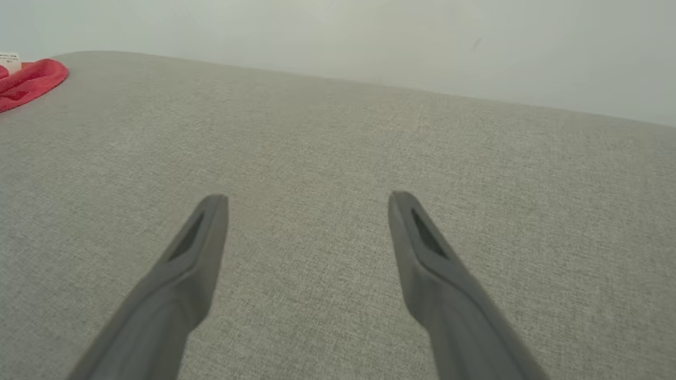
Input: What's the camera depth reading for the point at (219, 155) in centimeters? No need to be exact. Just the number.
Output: 29
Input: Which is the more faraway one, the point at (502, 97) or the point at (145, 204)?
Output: point at (502, 97)
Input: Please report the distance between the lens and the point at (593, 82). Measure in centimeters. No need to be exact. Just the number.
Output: 46
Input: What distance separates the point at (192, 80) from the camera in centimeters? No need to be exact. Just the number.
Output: 42
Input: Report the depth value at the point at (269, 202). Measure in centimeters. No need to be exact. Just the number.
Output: 25
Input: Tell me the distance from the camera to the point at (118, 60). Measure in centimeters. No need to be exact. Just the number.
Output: 49
